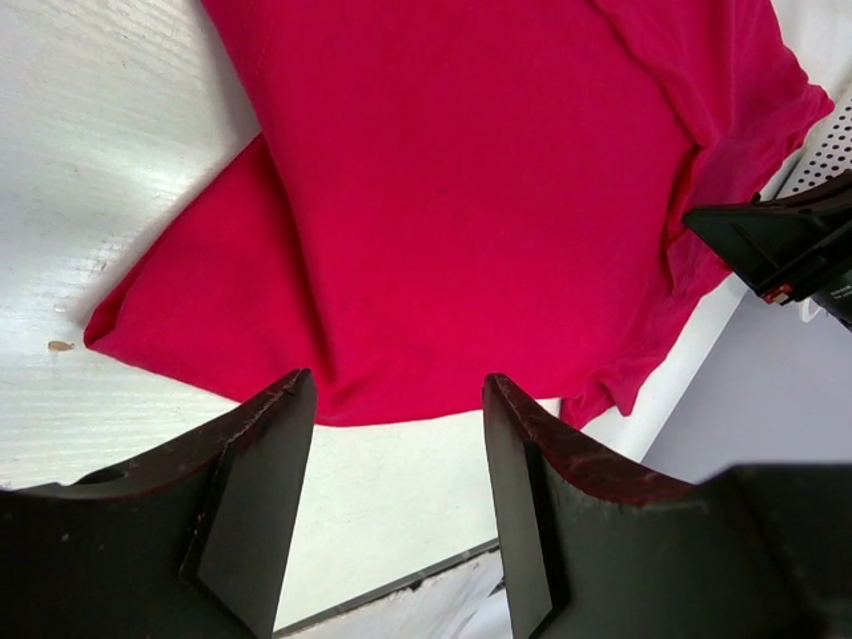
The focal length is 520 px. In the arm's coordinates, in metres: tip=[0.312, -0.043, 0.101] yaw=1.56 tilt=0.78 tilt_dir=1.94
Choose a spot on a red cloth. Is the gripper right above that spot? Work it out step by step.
Red cloth: pixel (457, 200)
Going straight down, the gripper lands at: (259, 275)
Gap right in the picture ≈ 0.106 m
Gap up in the picture ≈ 0.001 m
Picture right, in the arm's axes = (cos(yaw), sin(yaw)) = (cos(1.56), sin(1.56)) = (0.011, 1.000)
Picture up, in the arm's axes = (-sin(yaw), cos(yaw)) = (-1.000, 0.011)
Move = gap right × picture right + gap up × picture up = 0.106 × (0.011, 1.000) + 0.001 × (-1.000, 0.011) = (0.000, 0.106) m
New position = tip + move = (0.312, -0.043) + (0.000, 0.106) = (0.312, 0.063) m
Length of the move = √(0.000² + 0.106²) = 0.106 m
Lined up (within 0.02 m)? 0.106 ≥ 0.02, so no
